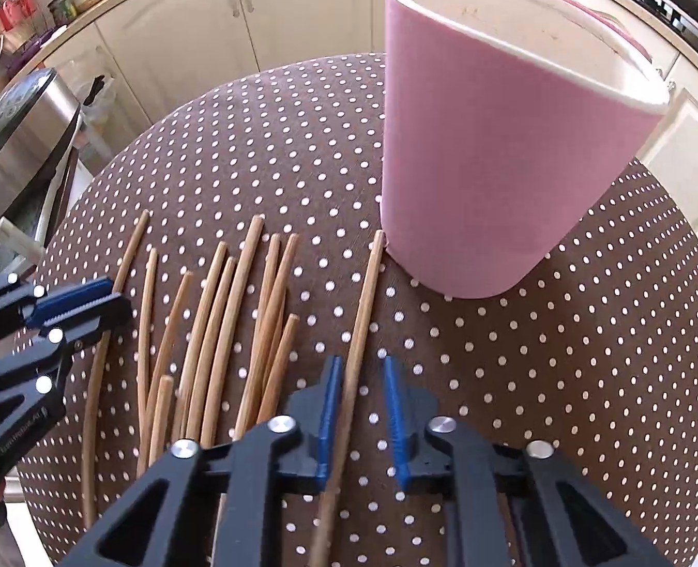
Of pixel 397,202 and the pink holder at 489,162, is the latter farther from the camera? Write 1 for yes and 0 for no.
0

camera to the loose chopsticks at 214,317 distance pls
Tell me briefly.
4.9 inches from the camera.

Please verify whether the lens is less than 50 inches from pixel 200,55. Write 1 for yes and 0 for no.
1

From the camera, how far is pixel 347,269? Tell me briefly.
Maybe 5.2 inches.

